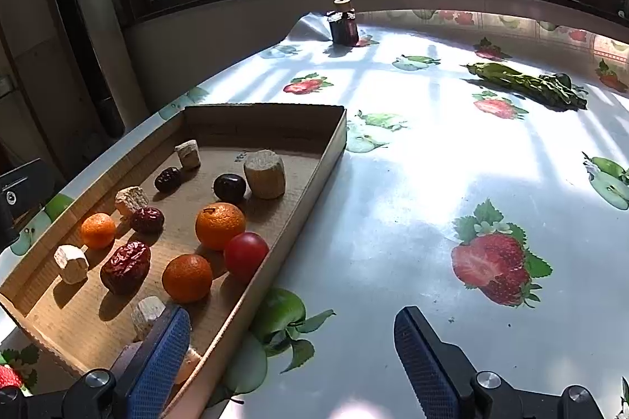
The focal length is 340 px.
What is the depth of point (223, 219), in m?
0.23
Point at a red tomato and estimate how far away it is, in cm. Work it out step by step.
Pixel: (246, 255)
Opposite edges: (231, 272), (257, 234)
Span in pixels = sqrt((257 - 231)^2 + (272 - 234)^2) = 46 px
Physical span ≈ 2.9 cm
Distance = focal length * physical span / span in pixels = 340 * 2.9 / 46 = 21.4 cm
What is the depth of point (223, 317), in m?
0.20
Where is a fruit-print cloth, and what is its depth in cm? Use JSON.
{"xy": [491, 258], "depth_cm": 19.9}
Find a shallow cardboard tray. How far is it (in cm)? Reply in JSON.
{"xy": [330, 146], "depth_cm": 26.4}
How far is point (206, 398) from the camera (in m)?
0.16
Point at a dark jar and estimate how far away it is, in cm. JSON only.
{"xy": [343, 27], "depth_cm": 59.9}
